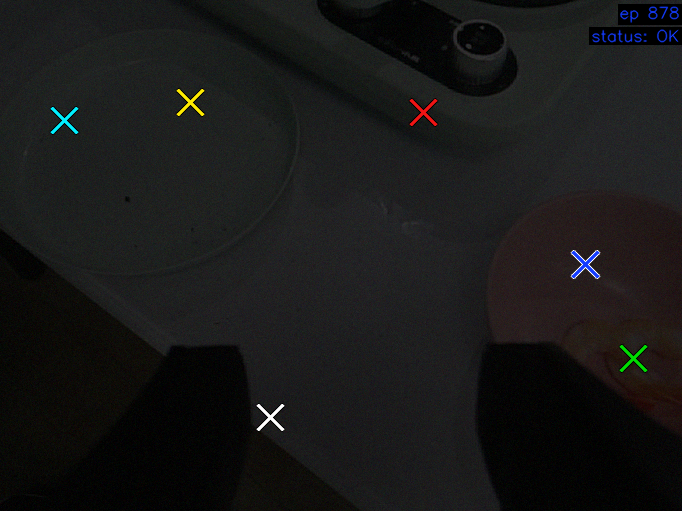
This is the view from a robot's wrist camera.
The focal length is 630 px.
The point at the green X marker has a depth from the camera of 0.33 m.
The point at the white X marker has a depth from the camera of 0.33 m.
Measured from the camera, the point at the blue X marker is 0.35 m away.
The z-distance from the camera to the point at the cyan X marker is 0.41 m.
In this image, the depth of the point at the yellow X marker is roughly 0.42 m.
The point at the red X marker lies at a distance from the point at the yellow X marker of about 0.16 m.
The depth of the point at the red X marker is 0.36 m.
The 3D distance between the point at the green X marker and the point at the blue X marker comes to 0.06 m.
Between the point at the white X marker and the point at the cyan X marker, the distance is 0.24 m.
